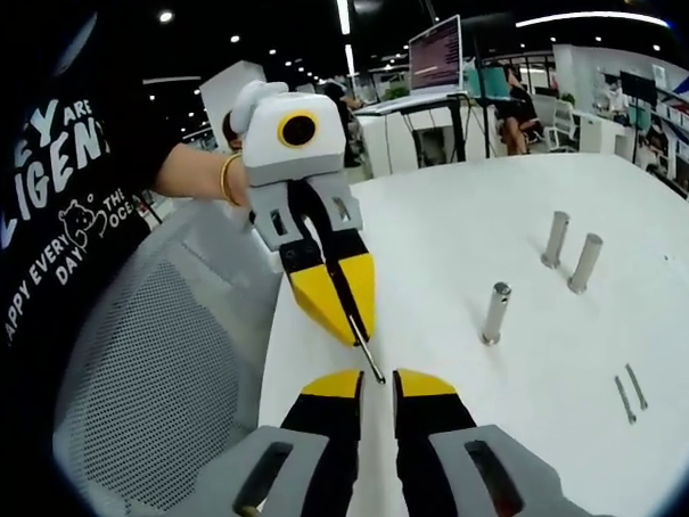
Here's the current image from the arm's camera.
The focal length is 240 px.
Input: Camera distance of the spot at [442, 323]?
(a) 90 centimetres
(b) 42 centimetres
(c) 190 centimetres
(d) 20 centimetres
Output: (d) 20 centimetres
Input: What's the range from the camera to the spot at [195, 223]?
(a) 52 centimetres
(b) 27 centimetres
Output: (b) 27 centimetres
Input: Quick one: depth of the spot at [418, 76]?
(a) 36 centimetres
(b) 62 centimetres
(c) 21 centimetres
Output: (b) 62 centimetres
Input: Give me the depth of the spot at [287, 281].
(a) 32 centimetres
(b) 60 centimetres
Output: (a) 32 centimetres
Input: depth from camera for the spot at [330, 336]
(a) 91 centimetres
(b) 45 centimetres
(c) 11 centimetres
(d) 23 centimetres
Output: (d) 23 centimetres
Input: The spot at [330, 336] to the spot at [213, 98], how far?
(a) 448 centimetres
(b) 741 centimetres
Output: (a) 448 centimetres
